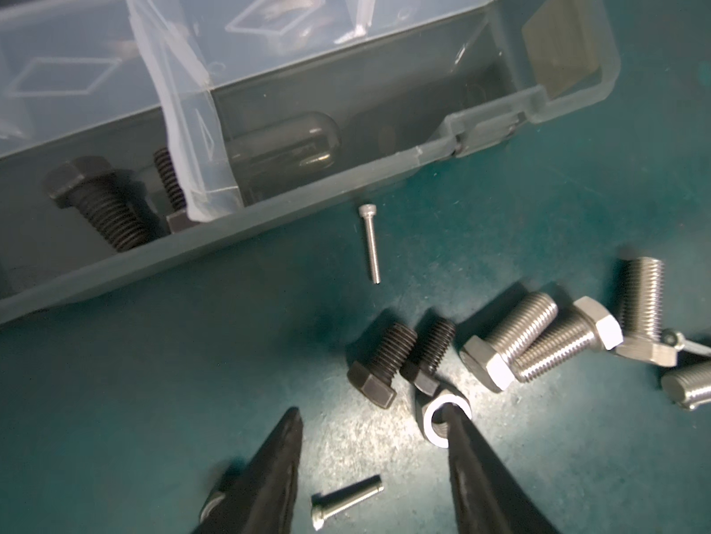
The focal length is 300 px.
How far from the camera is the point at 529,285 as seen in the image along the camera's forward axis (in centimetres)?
15.3

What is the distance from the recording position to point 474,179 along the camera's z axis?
0.148m

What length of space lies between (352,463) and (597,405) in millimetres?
135

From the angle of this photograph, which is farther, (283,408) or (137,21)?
(283,408)

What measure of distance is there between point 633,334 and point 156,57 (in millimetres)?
215

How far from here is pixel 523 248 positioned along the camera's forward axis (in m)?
0.152

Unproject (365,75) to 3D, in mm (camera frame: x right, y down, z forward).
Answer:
(5, -84, 138)

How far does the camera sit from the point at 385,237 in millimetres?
147

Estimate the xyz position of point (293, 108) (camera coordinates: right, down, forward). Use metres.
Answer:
(-0.028, -0.068, 0.138)

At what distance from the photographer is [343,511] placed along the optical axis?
15.1 centimetres

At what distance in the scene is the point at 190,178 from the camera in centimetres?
8.7

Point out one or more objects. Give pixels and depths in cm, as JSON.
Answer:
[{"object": "thin silver screw", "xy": [348, 501], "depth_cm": 14.7}, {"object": "silver nut", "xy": [434, 423], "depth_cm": 14.4}]

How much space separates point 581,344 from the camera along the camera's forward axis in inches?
5.40

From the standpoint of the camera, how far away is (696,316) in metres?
0.161

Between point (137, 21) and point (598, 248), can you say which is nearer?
point (137, 21)

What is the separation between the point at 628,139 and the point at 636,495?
0.186 meters

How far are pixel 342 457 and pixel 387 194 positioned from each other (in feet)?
0.401

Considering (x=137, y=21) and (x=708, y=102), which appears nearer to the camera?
(x=137, y=21)
